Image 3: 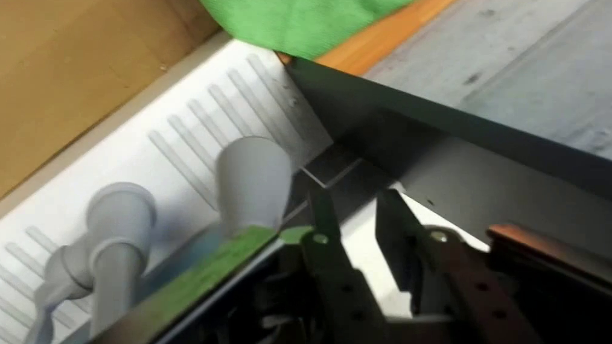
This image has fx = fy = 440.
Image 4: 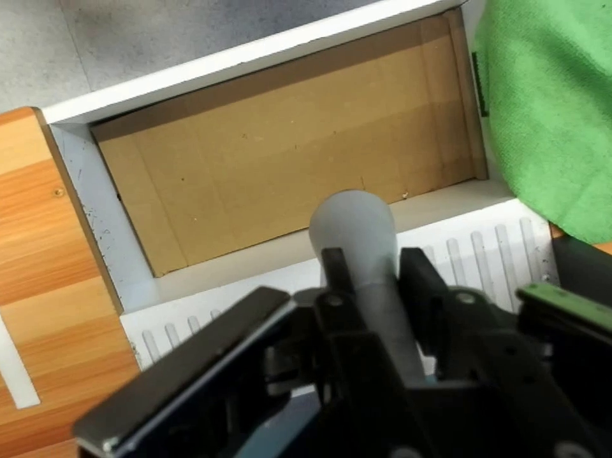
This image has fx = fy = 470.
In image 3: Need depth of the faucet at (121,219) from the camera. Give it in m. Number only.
0.287
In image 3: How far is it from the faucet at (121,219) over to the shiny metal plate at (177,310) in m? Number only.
0.214
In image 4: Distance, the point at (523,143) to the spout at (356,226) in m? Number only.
0.211
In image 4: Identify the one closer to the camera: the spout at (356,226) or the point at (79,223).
spout at (356,226)
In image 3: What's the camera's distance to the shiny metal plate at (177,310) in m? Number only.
0.094
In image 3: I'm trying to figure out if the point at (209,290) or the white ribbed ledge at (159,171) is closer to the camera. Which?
point at (209,290)
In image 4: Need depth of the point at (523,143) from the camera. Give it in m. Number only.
0.333
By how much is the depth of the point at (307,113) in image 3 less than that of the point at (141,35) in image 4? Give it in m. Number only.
0.458
